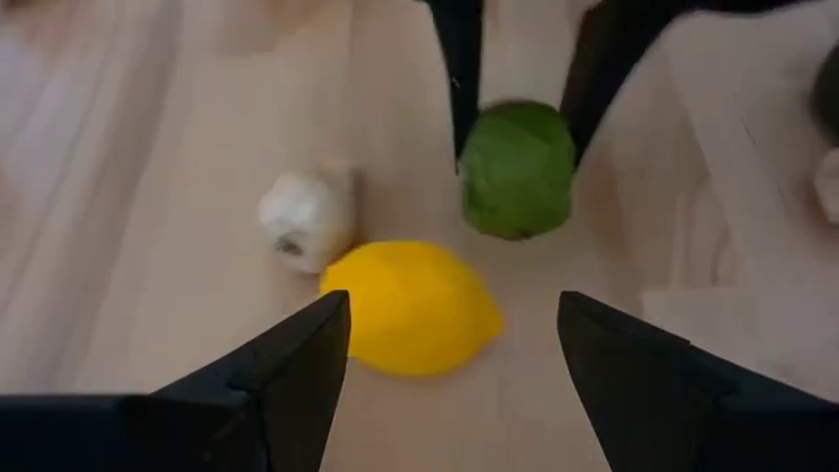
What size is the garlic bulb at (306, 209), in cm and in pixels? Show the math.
True size ~ 4.3 cm
Endpoints: (306, 171), (306, 272)
Size in pixels = 272 - 171 = 101 px
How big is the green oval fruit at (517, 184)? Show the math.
True size ~ 4.8 cm
Endpoints: (517, 102), (517, 239)
Size in pixels = 239 - 102 = 137 px
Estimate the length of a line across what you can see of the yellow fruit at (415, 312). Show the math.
True size ~ 5.2 cm
Endpoints: (383, 242), (442, 371)
Size in pixels = sqrt((442 - 383)**2 + (371 - 242)**2) = 142 px
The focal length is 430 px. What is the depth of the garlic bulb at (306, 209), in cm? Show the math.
Depth = focal length * true size / size in pixels = 430 * 4.3 / 101 = 18.3 cm
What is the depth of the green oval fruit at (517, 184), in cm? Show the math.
Depth = focal length * true size / size in pixels = 430 * 4.8 / 137 = 15.1 cm
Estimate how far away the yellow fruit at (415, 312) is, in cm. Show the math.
Depth = focal length * true size / size in pixels = 430 * 5.2 / 142 = 15.7 cm
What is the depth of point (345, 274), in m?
0.158
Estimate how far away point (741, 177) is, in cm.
20.5
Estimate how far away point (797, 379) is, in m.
0.166
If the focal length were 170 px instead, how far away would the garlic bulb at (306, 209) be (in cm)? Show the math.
Depth = focal length * true size / size in pixels = 170 * 4.3 / 101 = 7.2 cm
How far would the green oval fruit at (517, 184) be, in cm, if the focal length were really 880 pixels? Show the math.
Depth = focal length * true size / size in pixels = 880 * 4.8 / 137 = 30.8 cm
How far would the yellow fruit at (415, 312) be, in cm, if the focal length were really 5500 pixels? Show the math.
Depth = focal length * true size / size in pixels = 5500 * 5.2 / 142 = 201.4 cm
